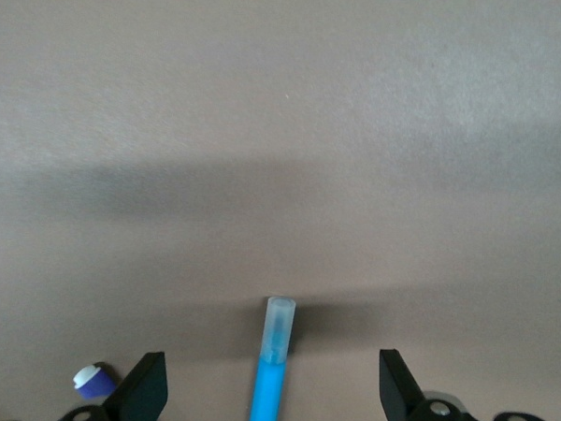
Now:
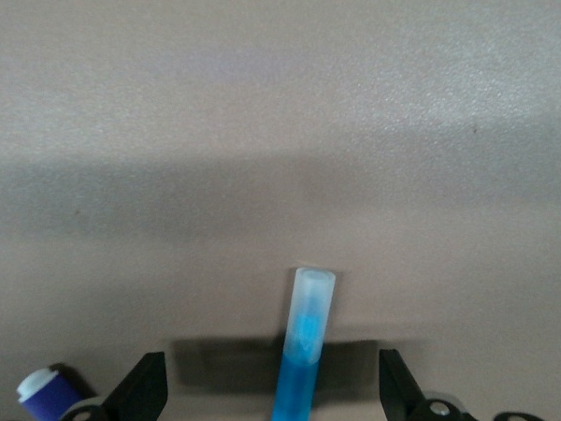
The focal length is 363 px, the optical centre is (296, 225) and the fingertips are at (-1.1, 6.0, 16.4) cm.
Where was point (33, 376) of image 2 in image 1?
[83, 370]
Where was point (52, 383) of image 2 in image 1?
[97, 376]
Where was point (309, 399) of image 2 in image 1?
[278, 389]
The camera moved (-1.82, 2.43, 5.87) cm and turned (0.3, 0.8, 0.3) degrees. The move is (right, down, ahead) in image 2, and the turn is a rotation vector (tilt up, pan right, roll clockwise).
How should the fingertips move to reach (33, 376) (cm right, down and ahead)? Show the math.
In image 1: (83, 370)
Lens distortion: small
Corrected for the turn = (83, 370) rotated by (-0.3, -0.8, -0.3) degrees = (76, 375)
Disparity in x = 76 - 33 = 43 px
Pixels from centre = 76 - 296 = -220 px
Depth = (focal length × move right - pixels from centre × move ahead) / disparity = (363 × (-1.82) - (-220) × 5.87) / 43 = (-660.66 - (-1291.4)) / 43 = 630.74 / 43 = 14.7 cm
Right of the camera ≈ -10.8 cm
Down from the camera ≈ 6.2 cm
From the fingertips = (right, down, depth) - fingertips = (-10.8, 6.2, 14.7) - (-1.1, 6.0, 16.4) = (-9.7, 0.2, -1.7) cm
If I closed now, would that point be between the fingertips? no
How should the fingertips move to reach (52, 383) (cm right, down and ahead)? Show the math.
In image 1: (97, 376)
Lens distortion: small
Corrected for the turn = (97, 376) rotated by (-0.3, -0.8, -0.3) degrees = (91, 380)
Disparity in x = 91 - 52 = 39 px
Pixels from centre = 91 - 296 = -205 px
Depth = (focal length × move right - pixels from centre × move ahead) / disparity = (363 × (-1.82) - (-205) × 5.87) / 39 = (-660.66 - (-1203.35)) / 39 = 542.69 / 39 = 13.9 cm
Right of the camera ≈ -9.5 cm
Down from the camera ≈ 6.1 cm
From the fingertips = (right, down, depth) - fingertips = (-9.5, 6.1, 13.9) - (-1.1, 6.0, 16.4) = (-8.4, 0.1, -2.5) cm
If I closed now, would that point be between the fingertips? no
